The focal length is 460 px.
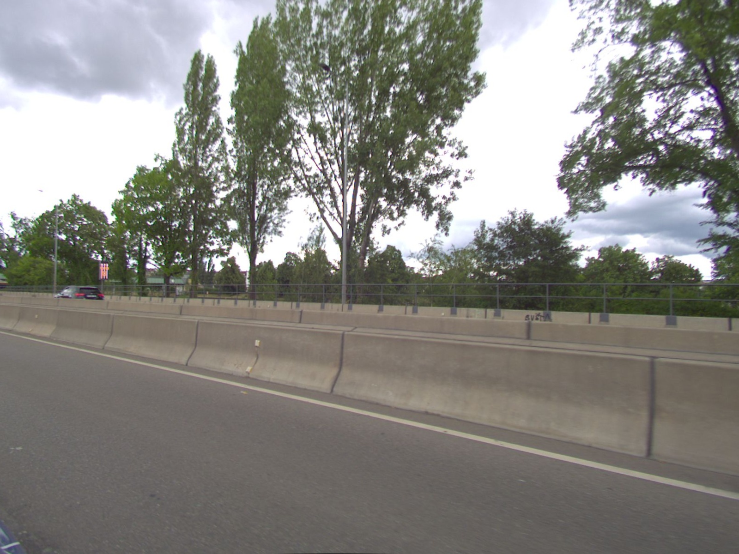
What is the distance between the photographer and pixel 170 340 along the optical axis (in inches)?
343

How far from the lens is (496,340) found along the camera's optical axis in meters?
5.14

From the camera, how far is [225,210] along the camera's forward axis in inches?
1476

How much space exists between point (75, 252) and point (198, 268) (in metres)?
27.6

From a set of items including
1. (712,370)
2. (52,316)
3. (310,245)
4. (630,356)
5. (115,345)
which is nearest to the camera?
(712,370)

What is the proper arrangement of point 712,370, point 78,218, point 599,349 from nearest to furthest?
1. point 712,370
2. point 599,349
3. point 78,218

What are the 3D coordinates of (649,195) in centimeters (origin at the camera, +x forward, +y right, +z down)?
(2514, 1459, -417)

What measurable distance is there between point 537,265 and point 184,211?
2684 cm

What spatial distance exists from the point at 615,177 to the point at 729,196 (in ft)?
12.3

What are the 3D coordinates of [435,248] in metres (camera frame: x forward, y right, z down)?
(30.92, 4.35, -1.84)

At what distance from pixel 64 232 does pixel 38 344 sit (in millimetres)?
49327

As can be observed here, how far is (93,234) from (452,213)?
154 ft

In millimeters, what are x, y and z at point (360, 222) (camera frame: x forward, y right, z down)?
(26914, -579, -3096)

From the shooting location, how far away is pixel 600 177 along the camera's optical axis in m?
19.9

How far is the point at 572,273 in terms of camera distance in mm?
24062

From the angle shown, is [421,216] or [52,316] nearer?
[52,316]

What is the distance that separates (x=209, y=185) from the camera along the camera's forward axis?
3453 centimetres

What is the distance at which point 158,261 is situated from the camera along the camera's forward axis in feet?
128

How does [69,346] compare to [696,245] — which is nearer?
[69,346]

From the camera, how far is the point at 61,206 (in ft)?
177

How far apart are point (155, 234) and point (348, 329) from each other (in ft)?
126

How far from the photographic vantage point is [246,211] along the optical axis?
103 feet

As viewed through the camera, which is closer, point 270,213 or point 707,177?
point 707,177
